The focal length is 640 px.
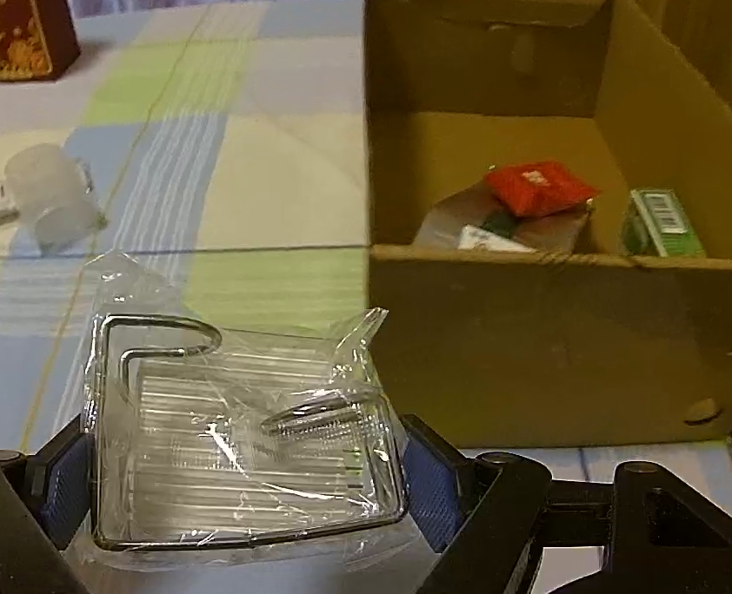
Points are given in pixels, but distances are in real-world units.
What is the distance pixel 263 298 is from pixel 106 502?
29.0cm

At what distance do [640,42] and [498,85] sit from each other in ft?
0.44

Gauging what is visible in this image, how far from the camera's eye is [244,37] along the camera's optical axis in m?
0.66

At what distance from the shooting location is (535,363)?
0.27m

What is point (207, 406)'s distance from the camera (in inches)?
5.03

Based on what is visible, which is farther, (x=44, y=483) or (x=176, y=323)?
(x=176, y=323)

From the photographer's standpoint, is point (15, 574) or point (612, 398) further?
point (612, 398)

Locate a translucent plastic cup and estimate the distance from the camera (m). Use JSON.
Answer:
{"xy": [52, 205], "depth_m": 0.415}

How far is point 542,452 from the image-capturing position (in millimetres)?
323

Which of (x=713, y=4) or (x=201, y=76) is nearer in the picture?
(x=201, y=76)

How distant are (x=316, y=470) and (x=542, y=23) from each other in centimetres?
46.3

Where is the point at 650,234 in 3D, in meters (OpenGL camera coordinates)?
(0.170, 0.035, -0.360)

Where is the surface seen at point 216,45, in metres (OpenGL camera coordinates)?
(-0.153, 0.271, -0.649)

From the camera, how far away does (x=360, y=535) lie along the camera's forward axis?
12.0 cm

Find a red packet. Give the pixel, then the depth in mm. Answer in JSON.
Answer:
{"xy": [539, 188], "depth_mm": 374}

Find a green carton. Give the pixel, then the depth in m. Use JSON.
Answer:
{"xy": [661, 227], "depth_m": 0.358}

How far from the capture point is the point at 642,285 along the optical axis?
0.784 feet

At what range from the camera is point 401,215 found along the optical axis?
1.482 ft

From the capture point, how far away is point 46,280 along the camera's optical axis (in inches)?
15.86

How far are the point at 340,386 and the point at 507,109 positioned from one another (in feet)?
1.51
